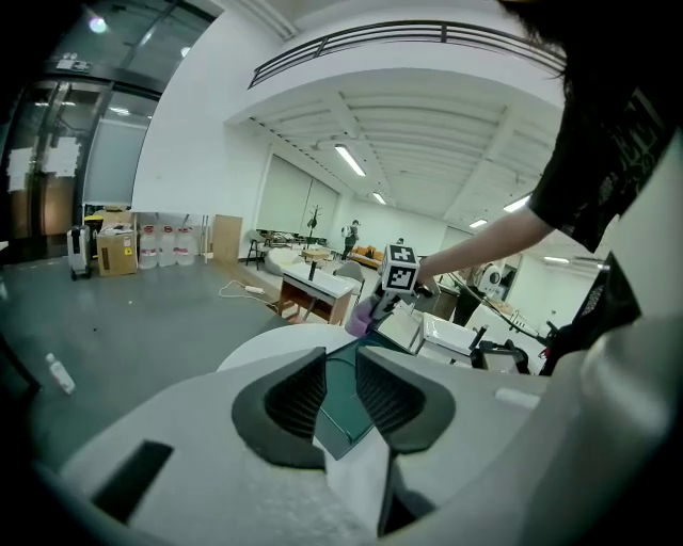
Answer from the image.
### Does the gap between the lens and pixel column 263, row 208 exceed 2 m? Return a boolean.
True

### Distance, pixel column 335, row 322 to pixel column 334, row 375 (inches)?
47.9

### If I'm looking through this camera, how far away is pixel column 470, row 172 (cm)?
208.9

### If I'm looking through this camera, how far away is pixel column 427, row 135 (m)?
1.707

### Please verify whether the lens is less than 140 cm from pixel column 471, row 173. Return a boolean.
False

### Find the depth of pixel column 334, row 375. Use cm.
23.7

